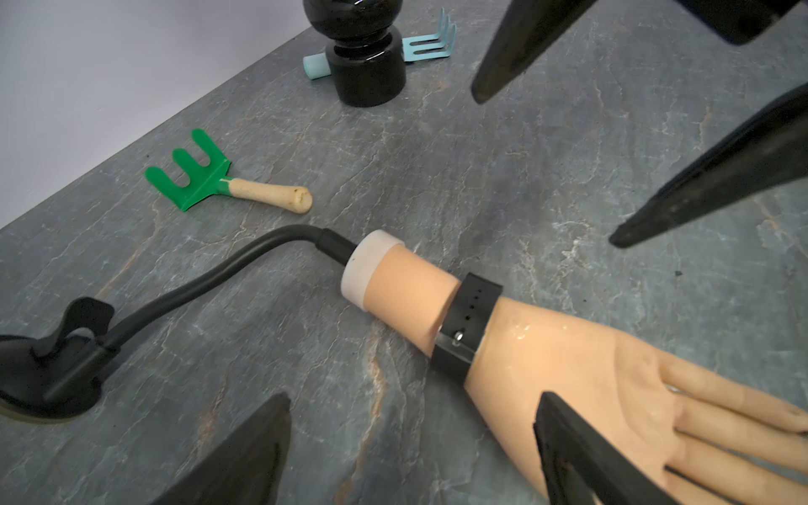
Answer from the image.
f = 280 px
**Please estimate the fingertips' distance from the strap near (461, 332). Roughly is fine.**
5 cm, roughly.

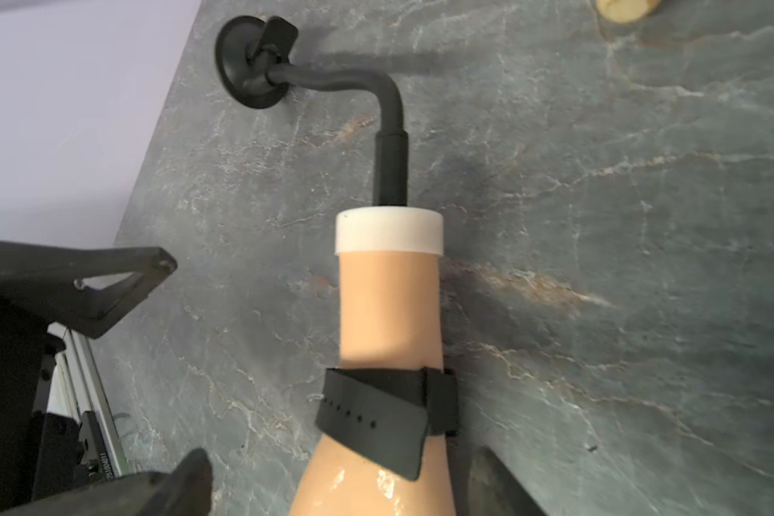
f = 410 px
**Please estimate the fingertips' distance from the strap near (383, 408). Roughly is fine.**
4 cm, roughly.

